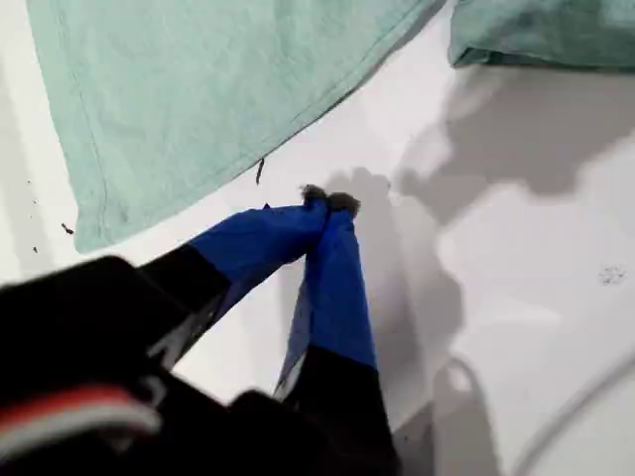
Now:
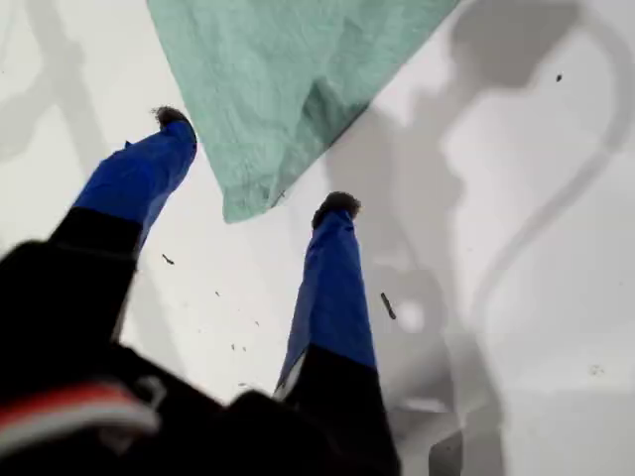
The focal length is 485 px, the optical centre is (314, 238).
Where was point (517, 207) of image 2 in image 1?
[443, 56]
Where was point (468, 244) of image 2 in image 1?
[392, 125]
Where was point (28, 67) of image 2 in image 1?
out of view
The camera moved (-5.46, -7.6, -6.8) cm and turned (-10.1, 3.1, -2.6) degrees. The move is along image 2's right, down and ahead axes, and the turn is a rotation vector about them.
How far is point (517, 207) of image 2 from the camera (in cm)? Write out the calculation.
Same point in image 1: (443, 56)
Lens distortion: small
With the camera's turn undone = (443, 56) rotated by (10.1, -3.1, 2.6) degrees = (436, -40)
Disparity in y = -40 − 207 = -247 px
Pixels from centre = -40 − 238 = -278 px
Depth = (focal length × move down − pixels from centre × move ahead) ÷ disparity = (485 × (-7.6) − (-278) × (-6.8)) ÷ (-247) = (-3686 − 1890.4) ÷ (-247) = -5576.4 ÷ (-247) = 22.6 cm
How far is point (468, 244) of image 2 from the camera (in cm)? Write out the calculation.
Same point in image 1: (392, 125)
Lens distortion: small
With the camera's turn undone = (392, 125) rotated by (10.1, -3.1, 2.6) degrees = (376, 35)
Disparity in y = 35 − 244 = -209 px
Pixels from centre = 35 − 238 = -203 px
Depth = (focal length × move down − pixels from centre × move ahead) ÷ disparity = (485 × (-7.6) − (-203) × (-6.8)) ÷ (-209) = (-3686 − 1380.4) ÷ (-209) = -5066.4 ÷ (-209) = 24.2 cm
